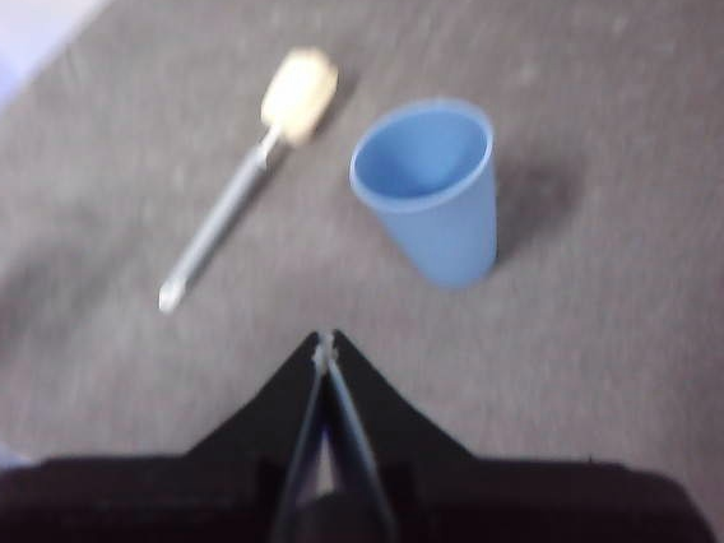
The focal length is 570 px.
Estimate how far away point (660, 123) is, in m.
0.408
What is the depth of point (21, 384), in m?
0.489
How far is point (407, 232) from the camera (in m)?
0.334
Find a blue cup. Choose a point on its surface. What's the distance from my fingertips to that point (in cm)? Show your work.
Where the fingertips would meet: pixel (325, 346), depth: about 13.4 cm
Blue cup: pixel (422, 167), depth: about 37.7 cm
Ahead = object depth - fingertip depth = 37.7 - 13.4 = 24.3 cm
Right of the fingertips: about 6.3 cm
Down from the fingertips: about -7.0 cm
Total distance = sqrt(ahead^2 + right^2 + down^2) = sqrt(24.3^2 + 6.3^2 + (-7.0)^2) = 26.1 cm
